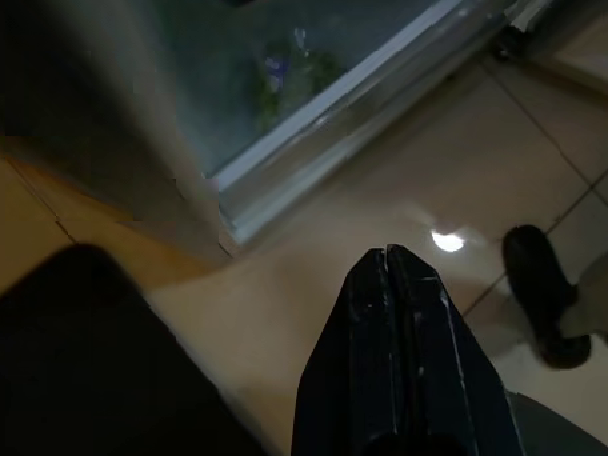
(1) How far from the spot at [230, 170] is the spot at [315, 408]?
[A] 39.1 centimeters
[B] 25.5 centimeters
Solution: [B] 25.5 centimeters
(2) Looking at this photo, what's the depth of the spot at [230, 170]?
[A] 15.6 centimeters
[B] 3.6 centimeters
[C] 7.5 centimeters
[D] 32.1 centimeters
Solution: [D] 32.1 centimeters
(3) Find the distance between the spot at [359, 160] and the spot at [363, 64].
[A] 18.4 centimeters
[B] 32.3 centimeters
Solution: [B] 32.3 centimeters
(4) For the log: distance between the spot at [144, 300] and the spot at [252, 158]?
[A] 35.3 centimeters
[B] 20.2 centimeters
[C] 11.5 centimeters
Solution: [A] 35.3 centimeters
(5) Where along the depth axis is the spot at [144, 300], counting from the camera?
[A] 16.2 centimeters
[B] 31.7 centimeters
[C] 61.9 centimeters
[D] 121.0 centimeters
Solution: [C] 61.9 centimeters
(6) Pick the farther one: the spot at [363, 64] or the spot at [315, 408].
[A] the spot at [315, 408]
[B] the spot at [363, 64]
Solution: [B] the spot at [363, 64]
(7) If I'm looking through this camera, how far away is the spot at [252, 158]?
[A] 53.3 centimeters
[B] 32.2 centimeters
[C] 19.5 centimeters
Solution: [B] 32.2 centimeters
(8) The spot at [4, 40] is it farther from camera than the spot at [359, 160]?
[A] Yes
[B] No
Solution: [B] No
